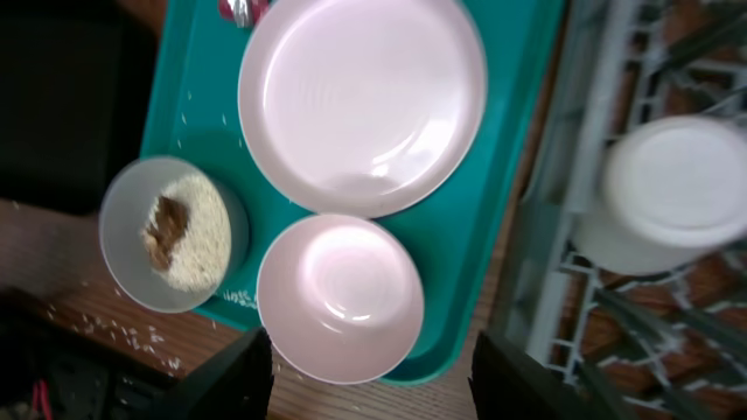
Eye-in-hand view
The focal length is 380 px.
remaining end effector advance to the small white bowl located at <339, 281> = 181mm
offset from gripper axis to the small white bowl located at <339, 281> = left 26mm, then down 109mm
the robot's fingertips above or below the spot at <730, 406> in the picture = above
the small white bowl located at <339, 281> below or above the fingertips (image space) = above
